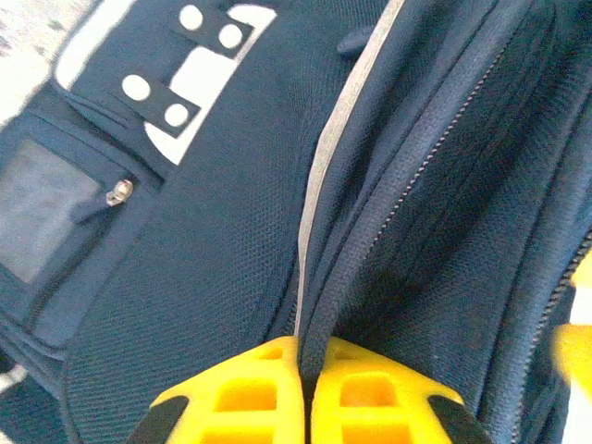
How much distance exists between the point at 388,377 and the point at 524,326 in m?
0.028

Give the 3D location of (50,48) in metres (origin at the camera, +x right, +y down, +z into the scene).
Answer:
(-0.264, -0.184, 0.379)

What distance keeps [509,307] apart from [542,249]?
1.3 cm

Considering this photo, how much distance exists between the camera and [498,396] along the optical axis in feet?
0.231

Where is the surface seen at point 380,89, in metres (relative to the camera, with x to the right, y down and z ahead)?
(0.017, -0.029, 0.078)

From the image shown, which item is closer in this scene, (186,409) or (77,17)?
(186,409)

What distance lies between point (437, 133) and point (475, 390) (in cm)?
5.0

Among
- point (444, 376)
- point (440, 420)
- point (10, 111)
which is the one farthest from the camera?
point (10, 111)

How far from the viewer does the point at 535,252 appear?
0.227 ft

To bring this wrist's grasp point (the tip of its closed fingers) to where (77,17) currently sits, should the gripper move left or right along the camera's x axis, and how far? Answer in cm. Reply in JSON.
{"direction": "left", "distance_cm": 23.1}

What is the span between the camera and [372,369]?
72 mm

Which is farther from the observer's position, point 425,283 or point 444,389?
point 425,283

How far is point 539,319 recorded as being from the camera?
68mm

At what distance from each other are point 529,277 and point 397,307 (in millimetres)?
29

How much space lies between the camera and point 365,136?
0.077 meters

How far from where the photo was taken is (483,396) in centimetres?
7.2

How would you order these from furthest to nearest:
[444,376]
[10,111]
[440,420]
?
1. [10,111]
2. [444,376]
3. [440,420]

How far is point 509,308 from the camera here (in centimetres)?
7.0

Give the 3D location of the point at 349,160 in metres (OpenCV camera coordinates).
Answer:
(0.010, -0.013, 0.078)

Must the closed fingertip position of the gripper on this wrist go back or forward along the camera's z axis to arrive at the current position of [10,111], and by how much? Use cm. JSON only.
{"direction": "forward", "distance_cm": 25.9}

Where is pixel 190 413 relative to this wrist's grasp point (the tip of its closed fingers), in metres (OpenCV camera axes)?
(-0.019, -0.004, -0.034)

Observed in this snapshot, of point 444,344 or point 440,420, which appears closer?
point 440,420

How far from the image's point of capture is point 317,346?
0.070 m

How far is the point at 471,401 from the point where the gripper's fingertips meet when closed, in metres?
0.039

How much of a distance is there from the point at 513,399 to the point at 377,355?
0.027m

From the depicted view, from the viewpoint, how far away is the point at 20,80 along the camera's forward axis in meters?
0.371

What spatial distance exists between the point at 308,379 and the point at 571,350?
0.280 ft
